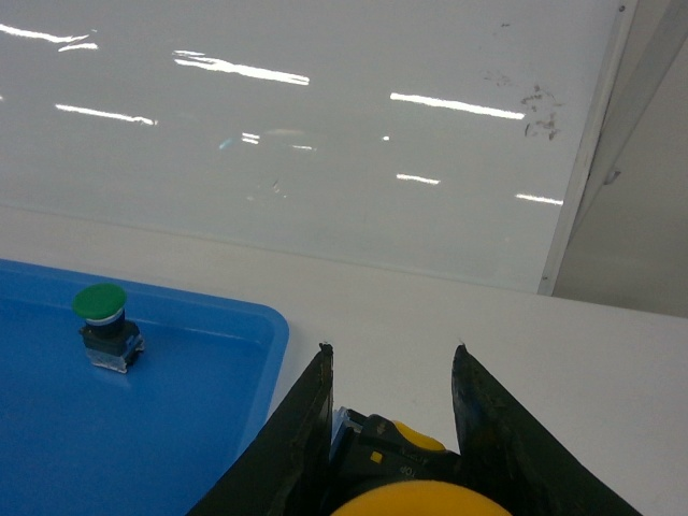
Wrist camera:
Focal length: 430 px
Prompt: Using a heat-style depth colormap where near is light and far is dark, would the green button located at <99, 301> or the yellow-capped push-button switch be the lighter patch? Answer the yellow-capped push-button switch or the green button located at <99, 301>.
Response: The yellow-capped push-button switch

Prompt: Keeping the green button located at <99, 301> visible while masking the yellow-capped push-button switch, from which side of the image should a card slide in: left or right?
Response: Right

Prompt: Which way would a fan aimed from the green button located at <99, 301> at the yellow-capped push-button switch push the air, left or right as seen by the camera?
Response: Right

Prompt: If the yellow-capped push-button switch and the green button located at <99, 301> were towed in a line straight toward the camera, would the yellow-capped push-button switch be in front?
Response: Yes

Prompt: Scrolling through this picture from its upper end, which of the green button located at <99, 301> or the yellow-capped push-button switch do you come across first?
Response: The green button

